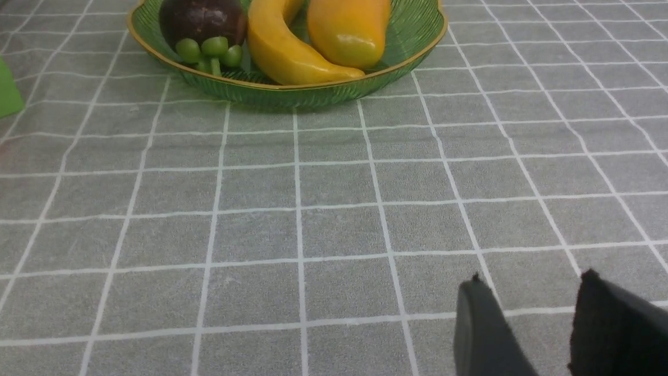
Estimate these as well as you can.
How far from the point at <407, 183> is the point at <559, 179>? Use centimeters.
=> Around 9.4 cm.
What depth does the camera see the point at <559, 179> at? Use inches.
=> 12.6 in, roughly.
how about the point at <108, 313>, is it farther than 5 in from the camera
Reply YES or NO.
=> YES
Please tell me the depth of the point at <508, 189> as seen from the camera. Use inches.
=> It's about 12.3 in away.
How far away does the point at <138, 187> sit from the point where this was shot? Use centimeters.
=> Its depth is about 30.9 cm.
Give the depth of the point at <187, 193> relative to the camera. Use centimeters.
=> Roughly 30.5 cm.
